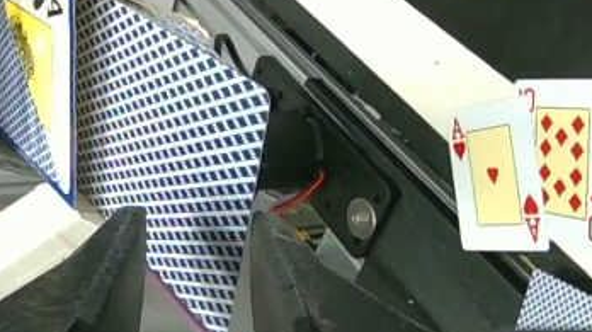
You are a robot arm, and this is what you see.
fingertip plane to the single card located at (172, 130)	1.1 inches
